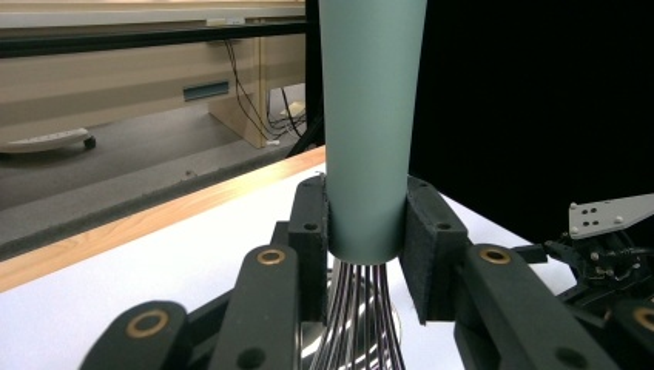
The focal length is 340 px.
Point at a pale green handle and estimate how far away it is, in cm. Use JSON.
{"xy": [370, 28], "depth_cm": 7.1}
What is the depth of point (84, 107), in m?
1.200
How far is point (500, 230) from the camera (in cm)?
51.8
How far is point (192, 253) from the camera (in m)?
0.430
